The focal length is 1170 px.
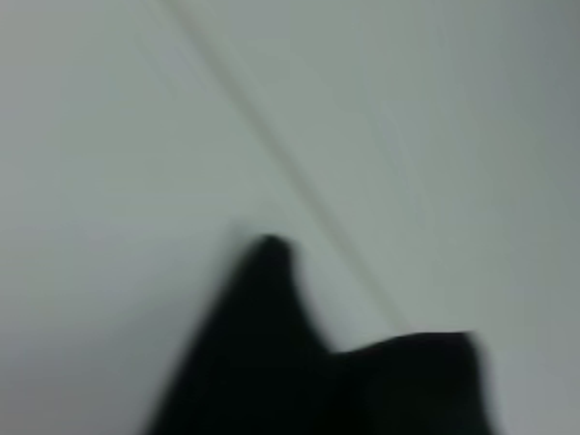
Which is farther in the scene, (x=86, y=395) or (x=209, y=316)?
(x=209, y=316)

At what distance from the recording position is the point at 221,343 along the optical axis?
0.290 metres

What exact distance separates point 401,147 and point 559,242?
0.162 meters

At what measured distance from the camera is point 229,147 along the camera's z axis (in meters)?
0.337

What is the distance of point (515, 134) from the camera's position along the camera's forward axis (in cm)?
58.1

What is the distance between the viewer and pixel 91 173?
0.904ft

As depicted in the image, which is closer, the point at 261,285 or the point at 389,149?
the point at 261,285

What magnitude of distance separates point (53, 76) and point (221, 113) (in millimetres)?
74

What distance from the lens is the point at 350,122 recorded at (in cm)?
41.8

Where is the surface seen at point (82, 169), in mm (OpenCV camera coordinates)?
(-49, -11, 273)

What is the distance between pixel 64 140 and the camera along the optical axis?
27.1 cm

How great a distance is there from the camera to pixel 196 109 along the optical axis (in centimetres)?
32.9

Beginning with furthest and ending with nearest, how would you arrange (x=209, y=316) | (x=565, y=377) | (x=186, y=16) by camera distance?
(x=565, y=377)
(x=186, y=16)
(x=209, y=316)

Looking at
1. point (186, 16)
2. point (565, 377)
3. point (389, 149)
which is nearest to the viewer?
point (186, 16)

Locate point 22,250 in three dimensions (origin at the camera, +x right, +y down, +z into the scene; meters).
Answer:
(-0.056, 0.007, 0.245)

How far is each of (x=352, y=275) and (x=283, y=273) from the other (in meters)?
0.057

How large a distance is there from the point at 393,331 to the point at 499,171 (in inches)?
6.91

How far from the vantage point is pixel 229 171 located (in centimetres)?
33.2

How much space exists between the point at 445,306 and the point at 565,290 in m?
0.145

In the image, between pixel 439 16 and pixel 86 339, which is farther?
pixel 439 16

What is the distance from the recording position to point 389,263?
1.320 feet

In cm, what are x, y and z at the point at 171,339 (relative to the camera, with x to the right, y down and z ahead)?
(-2.8, 2.9, 27.9)

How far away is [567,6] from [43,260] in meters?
0.612
